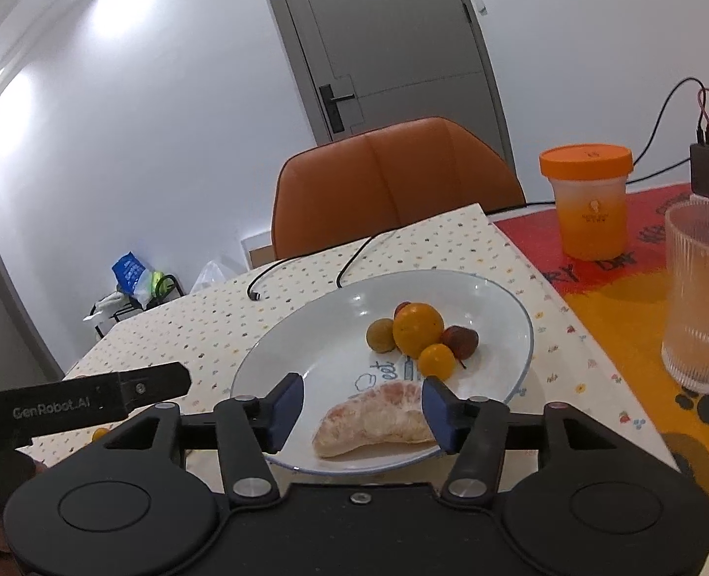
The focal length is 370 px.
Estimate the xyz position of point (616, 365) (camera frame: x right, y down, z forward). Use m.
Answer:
(0.174, 0.051, 0.195)

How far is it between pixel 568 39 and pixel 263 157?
4.532 feet

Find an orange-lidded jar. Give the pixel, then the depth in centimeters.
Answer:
(589,206), 28.9 centimeters

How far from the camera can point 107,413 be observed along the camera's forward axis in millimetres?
131

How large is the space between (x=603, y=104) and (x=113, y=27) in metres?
2.273

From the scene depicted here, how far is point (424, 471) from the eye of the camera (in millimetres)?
182

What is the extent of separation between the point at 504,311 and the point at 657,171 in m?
0.764

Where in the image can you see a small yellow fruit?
(100, 433)

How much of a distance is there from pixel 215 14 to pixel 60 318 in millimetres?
2287

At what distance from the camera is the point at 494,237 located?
0.419 meters

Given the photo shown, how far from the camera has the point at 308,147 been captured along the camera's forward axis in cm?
161.0

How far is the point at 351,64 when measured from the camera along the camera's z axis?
143.5 cm

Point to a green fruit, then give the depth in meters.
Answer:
[381,334], 0.275 meters

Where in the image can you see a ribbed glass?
(704, 304)

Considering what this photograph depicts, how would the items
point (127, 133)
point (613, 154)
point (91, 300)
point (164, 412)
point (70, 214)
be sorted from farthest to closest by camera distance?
point (91, 300)
point (70, 214)
point (127, 133)
point (613, 154)
point (164, 412)

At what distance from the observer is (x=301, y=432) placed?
0.227m

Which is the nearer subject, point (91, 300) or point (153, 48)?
point (153, 48)

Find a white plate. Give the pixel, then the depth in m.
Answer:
(301, 358), 0.292 m

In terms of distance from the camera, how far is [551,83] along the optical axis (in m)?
0.970

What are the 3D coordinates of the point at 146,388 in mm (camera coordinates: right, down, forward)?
(-104, 49, 156)

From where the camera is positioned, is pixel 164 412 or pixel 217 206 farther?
pixel 217 206

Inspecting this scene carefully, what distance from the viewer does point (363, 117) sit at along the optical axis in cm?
154.0
